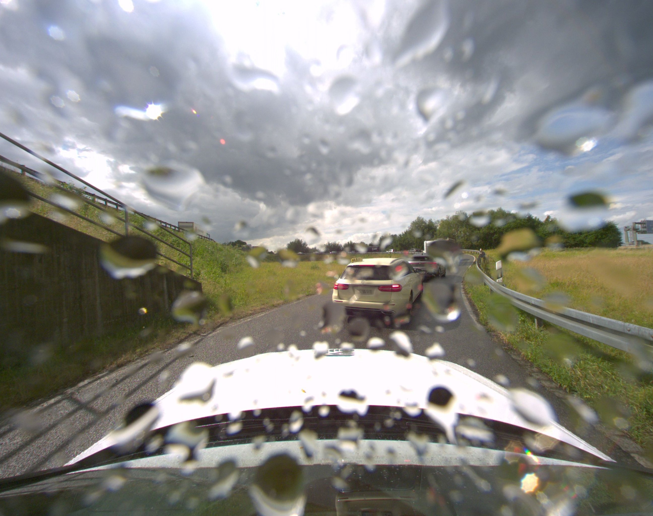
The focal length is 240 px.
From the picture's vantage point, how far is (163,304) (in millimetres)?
6481

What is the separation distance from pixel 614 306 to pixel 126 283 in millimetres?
12184

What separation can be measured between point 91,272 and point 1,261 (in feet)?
4.21

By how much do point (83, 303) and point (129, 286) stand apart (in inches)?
38.0

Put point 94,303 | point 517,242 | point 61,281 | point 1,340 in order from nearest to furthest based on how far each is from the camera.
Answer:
1. point 1,340
2. point 61,281
3. point 94,303
4. point 517,242

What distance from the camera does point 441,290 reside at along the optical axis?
32.4ft

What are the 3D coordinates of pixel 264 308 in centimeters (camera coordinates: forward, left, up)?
(755, 206, -157)

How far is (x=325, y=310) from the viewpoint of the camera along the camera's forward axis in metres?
5.80

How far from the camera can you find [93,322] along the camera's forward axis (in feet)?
17.2

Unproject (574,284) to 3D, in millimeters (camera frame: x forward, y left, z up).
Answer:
(9675, -9630, -1080)

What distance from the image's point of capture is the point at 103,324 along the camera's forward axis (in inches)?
211

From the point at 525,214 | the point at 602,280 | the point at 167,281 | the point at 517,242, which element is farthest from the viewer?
the point at 525,214

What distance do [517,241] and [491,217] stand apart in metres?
12.8

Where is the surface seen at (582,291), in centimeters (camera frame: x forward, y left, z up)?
(835, -860, -119)

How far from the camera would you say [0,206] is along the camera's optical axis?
162 inches

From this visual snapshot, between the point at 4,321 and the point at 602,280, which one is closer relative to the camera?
the point at 4,321

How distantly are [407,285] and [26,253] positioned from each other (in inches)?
294

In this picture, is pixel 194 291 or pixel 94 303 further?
pixel 194 291

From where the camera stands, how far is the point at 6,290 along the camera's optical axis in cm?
408

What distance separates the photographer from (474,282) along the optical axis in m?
10.9

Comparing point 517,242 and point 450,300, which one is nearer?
point 450,300

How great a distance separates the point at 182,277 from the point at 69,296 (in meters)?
2.62

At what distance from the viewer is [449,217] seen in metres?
71.3
